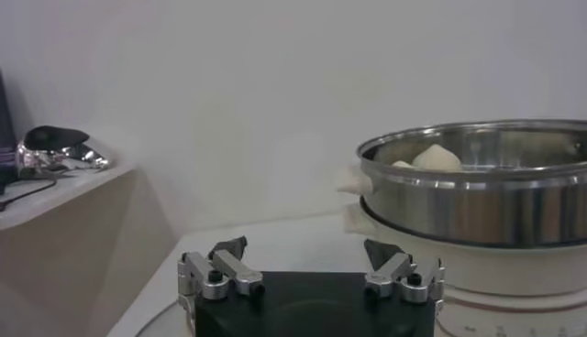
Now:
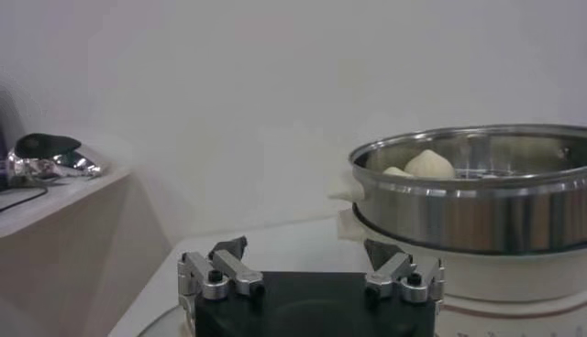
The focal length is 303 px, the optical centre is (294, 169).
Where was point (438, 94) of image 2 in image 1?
[446, 90]
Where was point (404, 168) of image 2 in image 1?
[411, 162]
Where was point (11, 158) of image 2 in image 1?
[21, 151]
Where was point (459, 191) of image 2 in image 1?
[469, 184]
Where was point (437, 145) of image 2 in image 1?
[445, 140]
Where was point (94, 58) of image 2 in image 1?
[102, 51]
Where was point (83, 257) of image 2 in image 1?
[90, 249]
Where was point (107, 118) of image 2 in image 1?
[115, 111]
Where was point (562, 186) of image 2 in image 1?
[574, 179]
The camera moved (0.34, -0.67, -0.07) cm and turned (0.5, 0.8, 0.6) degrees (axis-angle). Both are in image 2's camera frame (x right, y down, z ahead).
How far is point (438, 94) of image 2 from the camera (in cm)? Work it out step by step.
In image 1: (446, 90)
Lens distortion: small
With the camera's turn undone = (446, 90) rotated by (-0.5, -0.8, -0.6) degrees = (440, 92)
Parallax in x = 440 − 438 = 2 px, too small to triangulate
Depth by eye ≈ 70.0 cm
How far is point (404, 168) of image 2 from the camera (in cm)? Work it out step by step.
In image 1: (411, 162)
Lens distortion: small
With the camera's turn undone = (411, 162) rotated by (-0.5, -0.8, -0.6) degrees = (406, 163)
Parallax in y = 163 − 168 = -5 px, too small to triangulate
Depth by eye ≈ 49.6 cm
